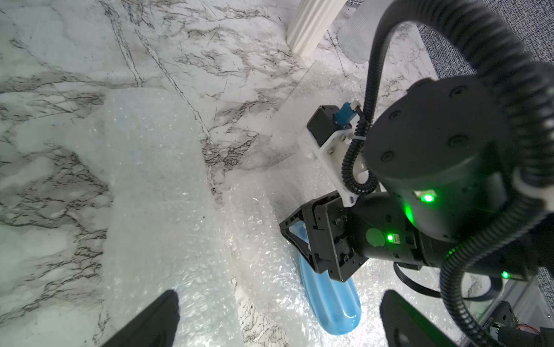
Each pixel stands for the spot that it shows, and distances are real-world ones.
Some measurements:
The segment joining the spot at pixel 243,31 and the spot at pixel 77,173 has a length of 29.5 centimeters.
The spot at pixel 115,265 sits 14.8 centimeters from the camera.
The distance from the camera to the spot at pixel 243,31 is 34.7 centimeters.
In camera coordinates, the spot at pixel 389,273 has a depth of 34.0 centimeters.
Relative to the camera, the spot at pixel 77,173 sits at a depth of 20.7 centimeters.
